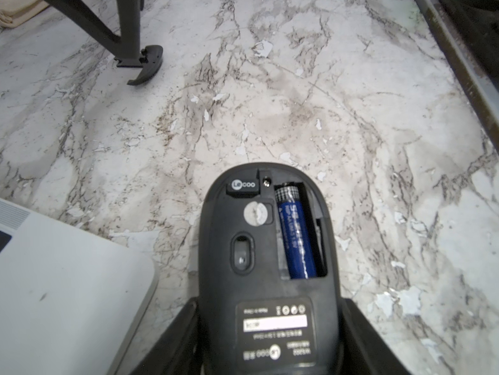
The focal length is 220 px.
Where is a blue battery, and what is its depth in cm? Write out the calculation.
Location: (294, 233)
Opposite edges: (286, 186), (303, 278)
Apparent span = sqrt((303 - 286)**2 + (278 - 186)**2) = 94 px
Real span ~ 3.6 cm
Depth = focal length * real span / apparent span = 220 * 3.6 / 94 = 8.4 cm
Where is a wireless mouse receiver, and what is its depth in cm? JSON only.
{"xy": [245, 186], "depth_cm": 9.4}
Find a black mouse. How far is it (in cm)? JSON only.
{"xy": [264, 243], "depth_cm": 8.4}
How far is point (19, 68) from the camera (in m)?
0.218
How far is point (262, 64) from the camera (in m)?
0.191
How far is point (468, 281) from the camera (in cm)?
10.3
